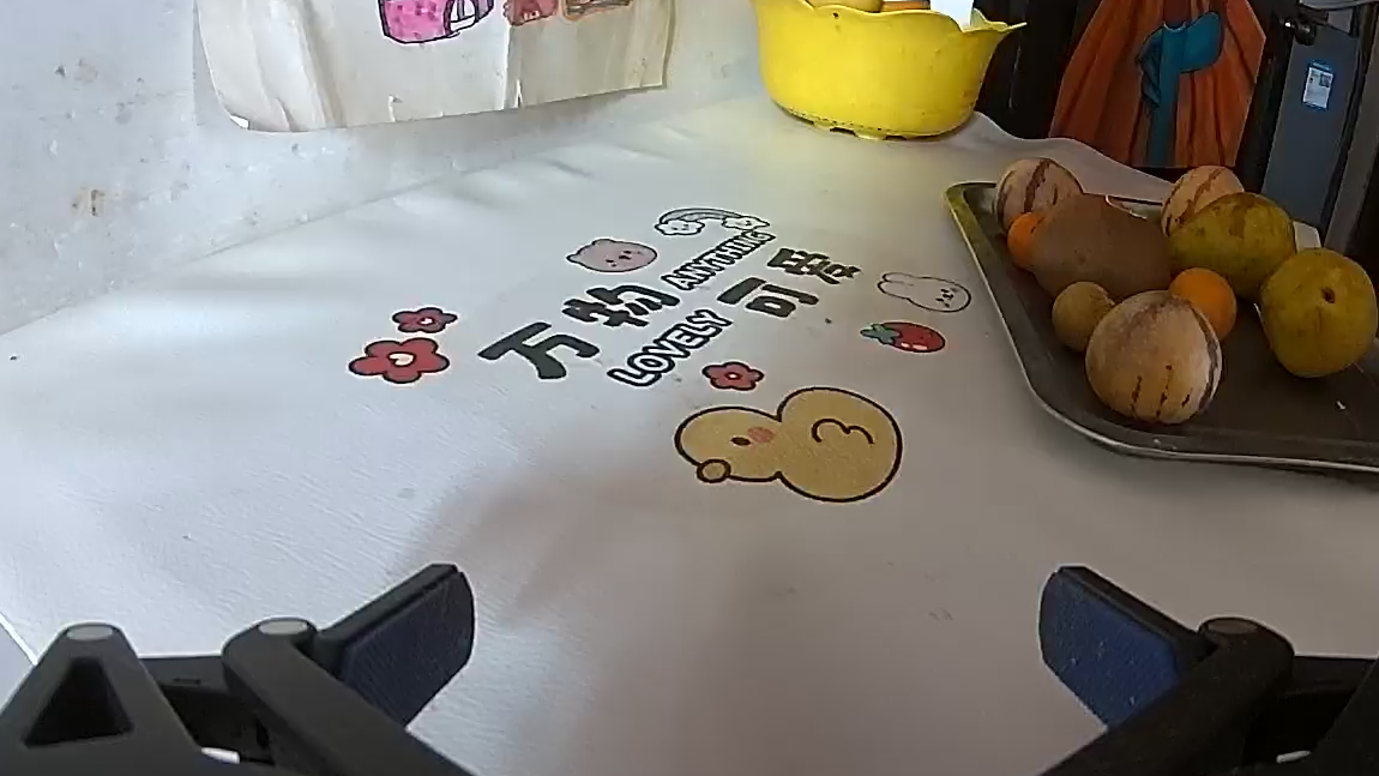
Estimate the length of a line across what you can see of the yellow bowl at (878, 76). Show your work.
True span ≈ 16.3 cm
Edge pixels: (759, 50), (981, 83)
Apparent span = √((981 - 759)² + (83 - 50)²) = 224 px
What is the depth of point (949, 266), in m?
0.405
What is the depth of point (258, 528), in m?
0.182
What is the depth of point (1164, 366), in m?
0.267
